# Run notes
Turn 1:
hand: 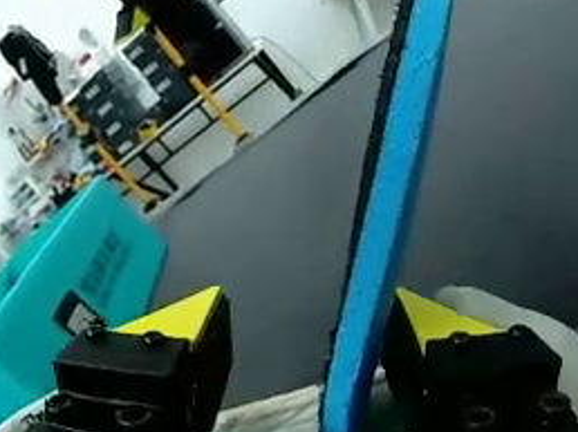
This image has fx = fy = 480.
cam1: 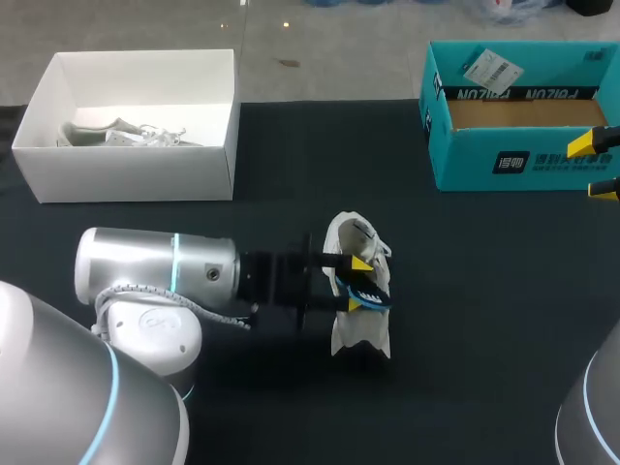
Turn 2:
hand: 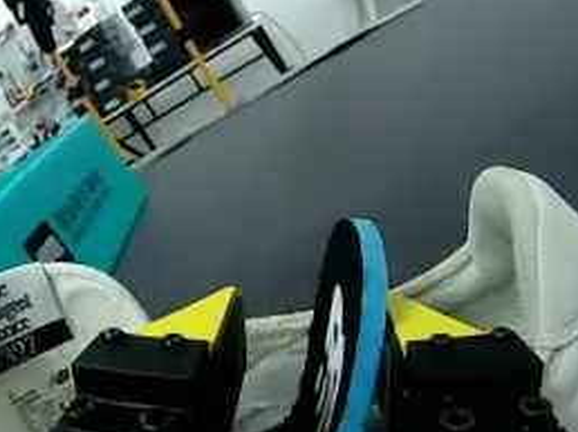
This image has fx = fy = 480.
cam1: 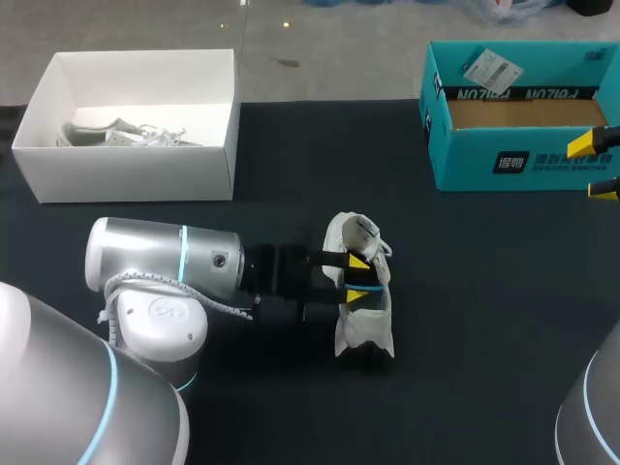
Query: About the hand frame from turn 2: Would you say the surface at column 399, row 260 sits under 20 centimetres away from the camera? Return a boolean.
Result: False
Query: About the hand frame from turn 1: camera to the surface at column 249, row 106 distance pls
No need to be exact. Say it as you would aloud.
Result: Three hundred eleven centimetres.
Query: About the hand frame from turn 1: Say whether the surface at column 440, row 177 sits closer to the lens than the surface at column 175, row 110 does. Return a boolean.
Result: True
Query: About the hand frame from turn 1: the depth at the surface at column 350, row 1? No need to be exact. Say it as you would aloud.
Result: Two hundred eighty-three centimetres.
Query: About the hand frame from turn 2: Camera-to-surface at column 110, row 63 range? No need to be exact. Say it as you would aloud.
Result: Two hundred sixty-four centimetres.
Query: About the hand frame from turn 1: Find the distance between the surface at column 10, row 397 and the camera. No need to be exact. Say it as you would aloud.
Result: Thirty-seven centimetres.
